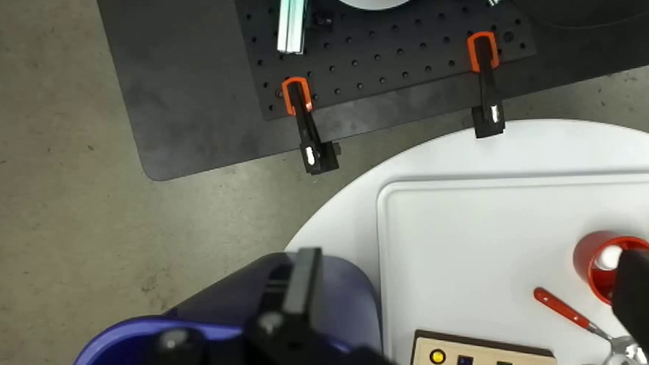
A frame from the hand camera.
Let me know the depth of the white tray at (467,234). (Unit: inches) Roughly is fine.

approx. 30in

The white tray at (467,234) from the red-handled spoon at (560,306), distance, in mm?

approx. 168mm

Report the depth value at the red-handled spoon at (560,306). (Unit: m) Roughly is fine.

approx. 0.73m

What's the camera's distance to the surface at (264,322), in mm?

approx. 112mm

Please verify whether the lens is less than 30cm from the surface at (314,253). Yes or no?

yes

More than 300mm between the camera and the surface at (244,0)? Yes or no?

yes

